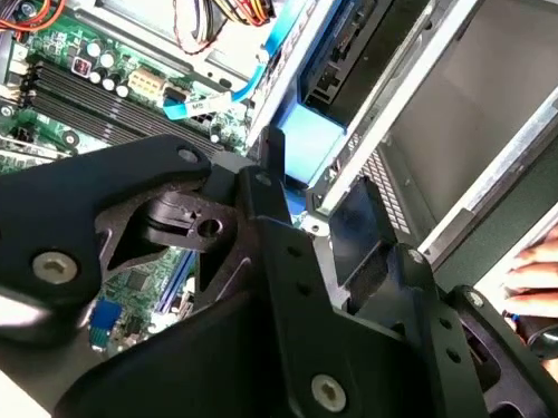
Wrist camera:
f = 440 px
Tell me the distance between the camera and the blue rail at [308, 145].
(1) 8.4 centimetres (2) 16.3 centimetres
Answer:
(2)
which of the point at [516, 304] and the point at [420, 101] does the camera see from farther away
(1) the point at [516, 304] (2) the point at [420, 101]
Answer:
(1)
How much distance separates the camera from the point at [337, 376]?
(1) 6.8 centimetres (2) 3.2 centimetres
Answer:
(1)
Say the depth of the point at [175, 316].
(1) 40.2 centimetres (2) 19.3 centimetres
Answer:
(1)
